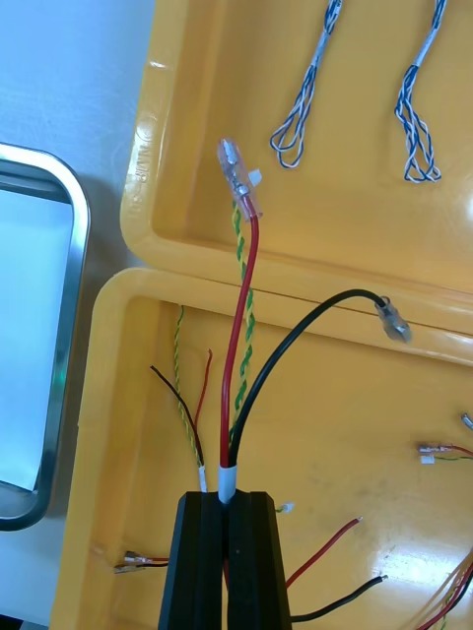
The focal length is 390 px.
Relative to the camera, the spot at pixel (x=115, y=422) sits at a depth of 224 mm.
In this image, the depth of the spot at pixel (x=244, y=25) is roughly 233 mm.
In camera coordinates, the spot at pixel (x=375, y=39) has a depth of 227 mm.
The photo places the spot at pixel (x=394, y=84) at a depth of 230 mm.
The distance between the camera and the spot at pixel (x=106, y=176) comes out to 257 mm.
